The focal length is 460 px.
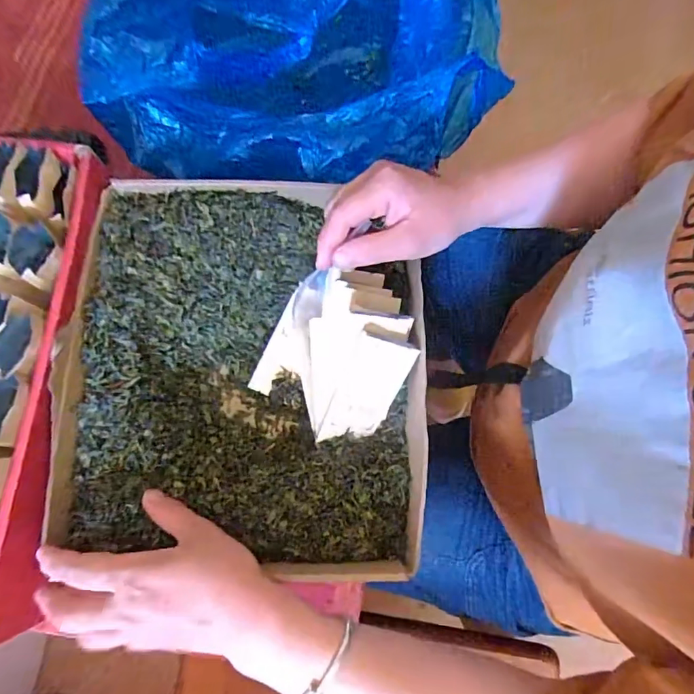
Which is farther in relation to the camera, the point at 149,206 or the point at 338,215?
the point at 149,206

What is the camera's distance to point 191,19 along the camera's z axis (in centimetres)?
44.8

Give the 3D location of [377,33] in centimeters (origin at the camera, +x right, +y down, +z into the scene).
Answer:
(3.5, -34.6, 52.3)

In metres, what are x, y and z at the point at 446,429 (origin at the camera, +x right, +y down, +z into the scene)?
(0.103, 0.086, 0.465)

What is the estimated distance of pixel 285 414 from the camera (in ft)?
1.448

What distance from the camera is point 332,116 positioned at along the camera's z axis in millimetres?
433

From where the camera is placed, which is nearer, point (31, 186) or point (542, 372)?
point (542, 372)

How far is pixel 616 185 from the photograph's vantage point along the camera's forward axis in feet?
1.278

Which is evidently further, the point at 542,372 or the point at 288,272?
the point at 288,272

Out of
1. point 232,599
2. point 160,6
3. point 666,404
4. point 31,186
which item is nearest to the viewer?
point 666,404

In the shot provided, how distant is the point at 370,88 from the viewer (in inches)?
21.49

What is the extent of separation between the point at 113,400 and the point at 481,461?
1.110ft

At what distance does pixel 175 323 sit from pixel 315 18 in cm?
34.6

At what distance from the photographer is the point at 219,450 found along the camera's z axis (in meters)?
0.411

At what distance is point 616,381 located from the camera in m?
0.257

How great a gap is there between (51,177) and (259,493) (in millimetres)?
309

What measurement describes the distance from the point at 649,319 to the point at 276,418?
1.036ft

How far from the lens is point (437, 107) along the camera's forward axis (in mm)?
434

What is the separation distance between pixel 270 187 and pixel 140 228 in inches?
4.58

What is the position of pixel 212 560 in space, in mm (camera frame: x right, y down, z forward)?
(-92, 147, 318)

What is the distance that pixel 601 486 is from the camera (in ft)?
0.822

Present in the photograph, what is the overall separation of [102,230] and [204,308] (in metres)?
0.106

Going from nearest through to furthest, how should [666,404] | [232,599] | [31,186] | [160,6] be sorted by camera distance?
[666,404], [232,599], [31,186], [160,6]
